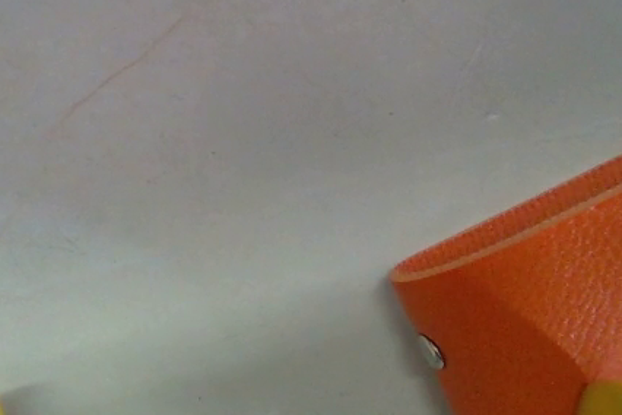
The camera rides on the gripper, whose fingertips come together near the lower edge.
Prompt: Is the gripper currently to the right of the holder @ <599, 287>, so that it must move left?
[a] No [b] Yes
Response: a

